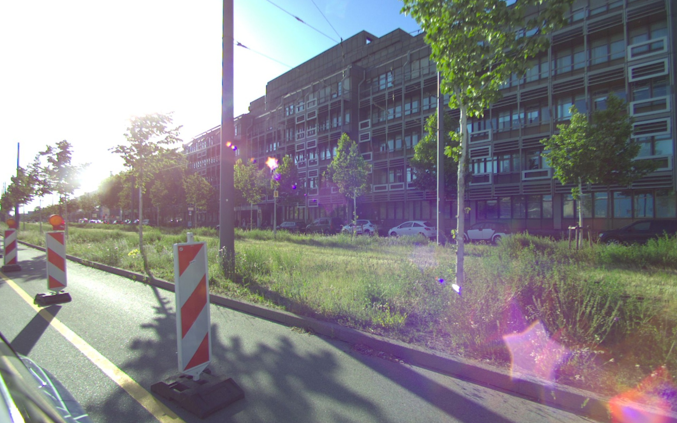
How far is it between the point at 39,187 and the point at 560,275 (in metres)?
33.6

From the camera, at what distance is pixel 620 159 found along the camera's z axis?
20.4 metres

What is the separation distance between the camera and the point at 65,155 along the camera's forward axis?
19.8 m

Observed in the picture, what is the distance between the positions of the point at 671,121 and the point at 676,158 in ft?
8.23

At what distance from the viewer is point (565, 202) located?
3039 centimetres

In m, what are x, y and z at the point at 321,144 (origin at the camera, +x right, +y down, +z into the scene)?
(-2.39, -9.08, 49.69)

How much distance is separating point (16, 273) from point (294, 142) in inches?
1719

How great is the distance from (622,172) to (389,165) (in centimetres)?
2395

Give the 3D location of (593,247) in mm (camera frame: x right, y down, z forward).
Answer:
(9623, 1323, 13514)

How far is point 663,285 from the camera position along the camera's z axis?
6.98 m

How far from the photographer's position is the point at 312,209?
50.9 metres

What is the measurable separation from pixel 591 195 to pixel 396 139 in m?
20.5

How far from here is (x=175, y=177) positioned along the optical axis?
74600 mm

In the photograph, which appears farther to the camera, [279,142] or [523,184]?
[279,142]

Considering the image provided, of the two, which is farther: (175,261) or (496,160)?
(496,160)

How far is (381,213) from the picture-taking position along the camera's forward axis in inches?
1779

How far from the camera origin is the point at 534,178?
30927mm

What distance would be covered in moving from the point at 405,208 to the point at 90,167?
3157 centimetres

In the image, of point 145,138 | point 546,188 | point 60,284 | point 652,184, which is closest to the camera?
point 60,284

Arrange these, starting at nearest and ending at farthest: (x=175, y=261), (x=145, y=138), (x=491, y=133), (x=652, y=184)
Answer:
(x=175, y=261)
(x=145, y=138)
(x=652, y=184)
(x=491, y=133)

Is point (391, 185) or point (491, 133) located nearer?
point (491, 133)

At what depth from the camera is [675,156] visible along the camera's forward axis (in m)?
24.5

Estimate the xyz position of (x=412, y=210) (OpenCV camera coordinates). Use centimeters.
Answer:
(854, -11, 4132)
